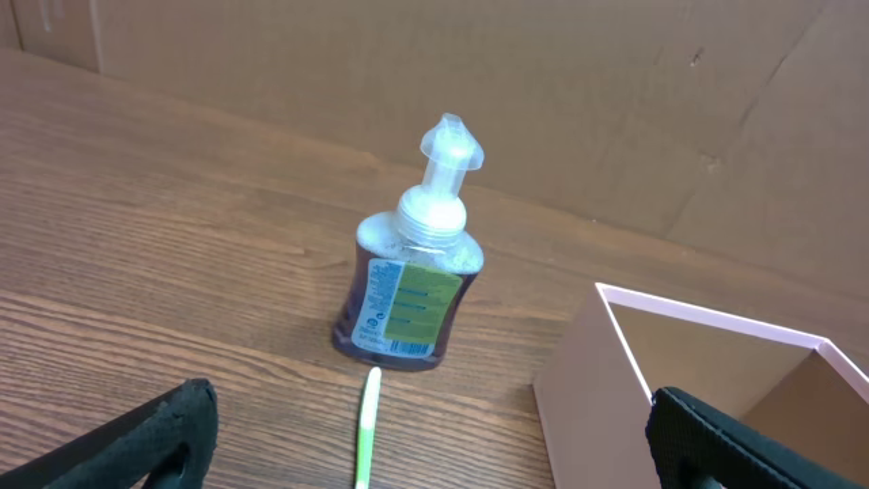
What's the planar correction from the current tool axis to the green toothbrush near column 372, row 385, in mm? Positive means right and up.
-41, -133
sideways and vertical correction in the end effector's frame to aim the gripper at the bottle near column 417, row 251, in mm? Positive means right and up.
-11, -44
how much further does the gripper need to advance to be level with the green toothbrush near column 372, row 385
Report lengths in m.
0.145
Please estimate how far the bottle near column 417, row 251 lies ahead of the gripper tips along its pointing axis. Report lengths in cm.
15.8
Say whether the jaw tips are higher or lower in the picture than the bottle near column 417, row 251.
lower
